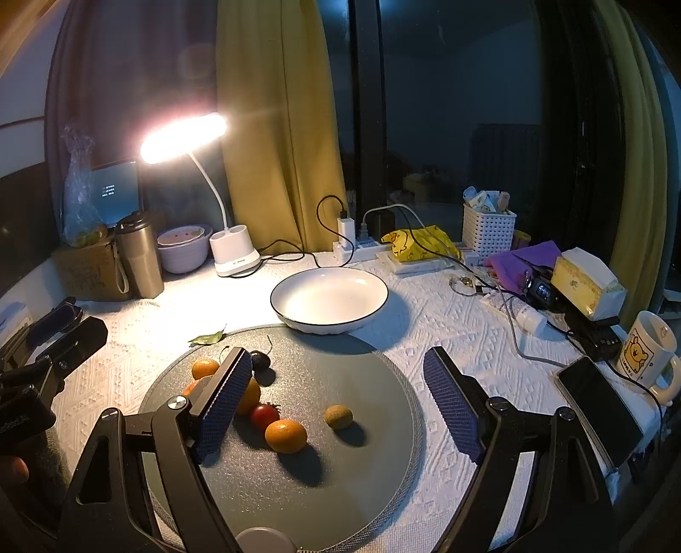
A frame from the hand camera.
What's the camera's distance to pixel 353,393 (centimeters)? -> 26.1
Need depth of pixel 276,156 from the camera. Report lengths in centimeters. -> 47.6
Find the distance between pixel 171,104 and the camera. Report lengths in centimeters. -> 42.0
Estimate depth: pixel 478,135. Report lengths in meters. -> 0.578
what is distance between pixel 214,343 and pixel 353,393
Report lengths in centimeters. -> 20.6
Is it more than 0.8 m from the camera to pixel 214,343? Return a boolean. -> False
